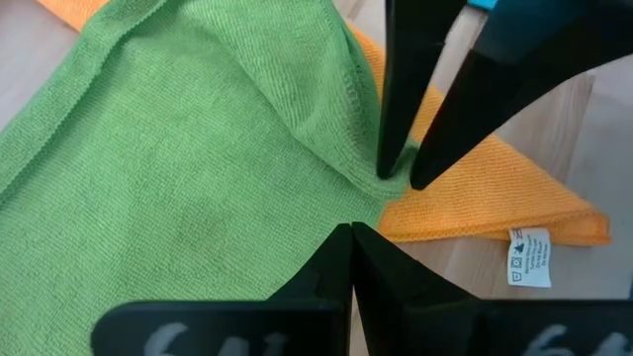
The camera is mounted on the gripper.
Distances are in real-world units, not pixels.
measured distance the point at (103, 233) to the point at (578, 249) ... 24.6cm
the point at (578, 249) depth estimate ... 16.6cm
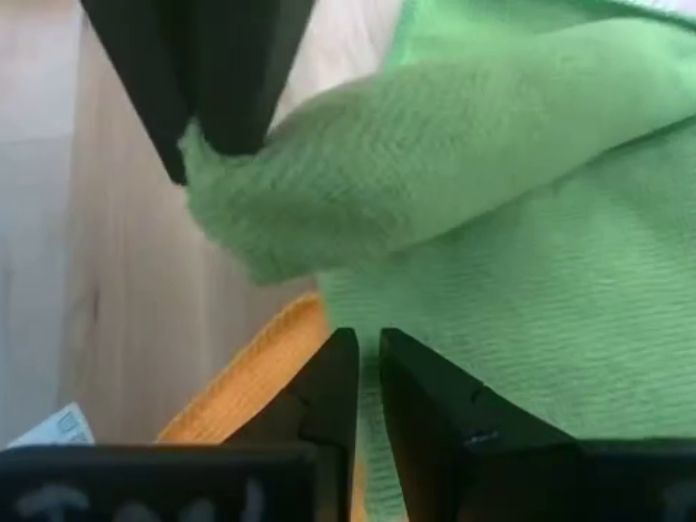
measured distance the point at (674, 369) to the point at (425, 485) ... 9.0cm
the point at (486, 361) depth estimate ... 12.7cm
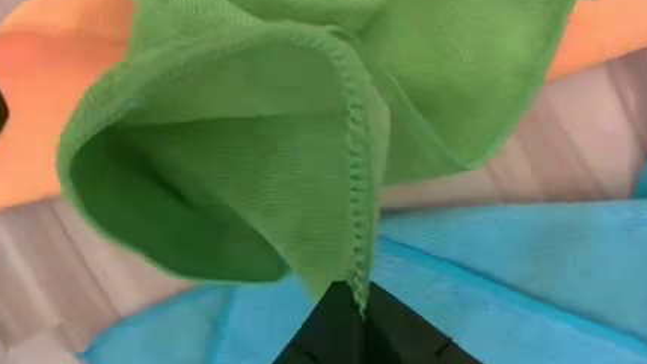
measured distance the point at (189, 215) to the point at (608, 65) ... 19.1cm
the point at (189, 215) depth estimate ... 19.8cm
